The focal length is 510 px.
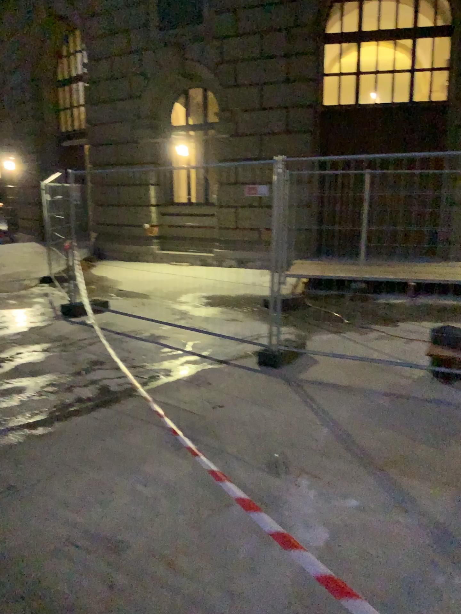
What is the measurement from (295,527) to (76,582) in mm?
1003

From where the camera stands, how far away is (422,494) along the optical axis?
276cm

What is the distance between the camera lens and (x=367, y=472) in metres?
2.97

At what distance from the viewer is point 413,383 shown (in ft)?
14.4

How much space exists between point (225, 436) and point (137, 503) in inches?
36.6

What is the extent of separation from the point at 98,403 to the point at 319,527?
83.6 inches

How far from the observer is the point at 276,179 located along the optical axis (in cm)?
467

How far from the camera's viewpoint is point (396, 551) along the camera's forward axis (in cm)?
228

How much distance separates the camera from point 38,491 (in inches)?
108

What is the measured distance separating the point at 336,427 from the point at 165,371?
1.80m

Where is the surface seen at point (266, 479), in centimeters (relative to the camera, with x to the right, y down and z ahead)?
(21, 101, 288)

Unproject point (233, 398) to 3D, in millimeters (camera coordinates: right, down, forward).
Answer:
(27, 792, 4129)

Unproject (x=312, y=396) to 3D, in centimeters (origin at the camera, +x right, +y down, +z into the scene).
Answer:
(67, 78, 417)

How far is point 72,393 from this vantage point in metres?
4.16

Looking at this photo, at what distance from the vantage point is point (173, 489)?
2.78 meters

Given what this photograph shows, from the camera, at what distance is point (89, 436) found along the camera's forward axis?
3.40 m

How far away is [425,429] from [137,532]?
7.03 ft

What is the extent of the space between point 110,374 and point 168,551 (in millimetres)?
2542
